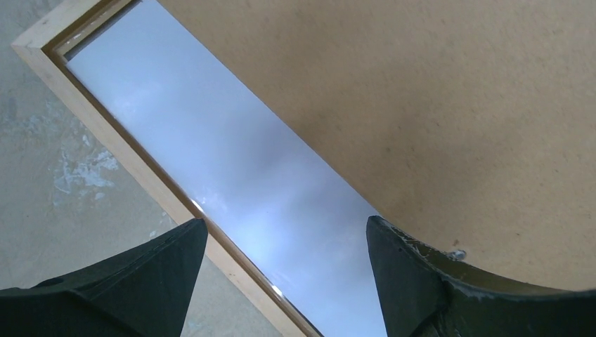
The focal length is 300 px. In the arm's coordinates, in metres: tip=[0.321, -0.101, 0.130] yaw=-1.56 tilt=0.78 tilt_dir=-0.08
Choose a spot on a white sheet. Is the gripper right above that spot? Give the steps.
White sheet: at (232, 168)
Where the gripper would land: (280, 193)
Gap right in the image: about -0.040 m
Gap up in the image: about 0.021 m
Image right, in the arm's axes = (cos(yaw), sin(yaw)) = (cos(-1.56), sin(-1.56)) = (0.011, -1.000)
Image up, in the arm's axes = (-sin(yaw), cos(yaw)) = (1.000, 0.011)
Move = gap right * image right + gap up * image up = -0.040 * (0.011, -1.000) + 0.021 * (1.000, 0.011) = (0.021, 0.040) m
Target = tip + move = (0.321, -0.101) + (0.021, 0.040) = (0.342, -0.061) m
Distance to move = sqrt(0.021^2 + 0.040^2) = 0.045 m
Lined up (within 0.02 m)? 0.045 >= 0.02, so no
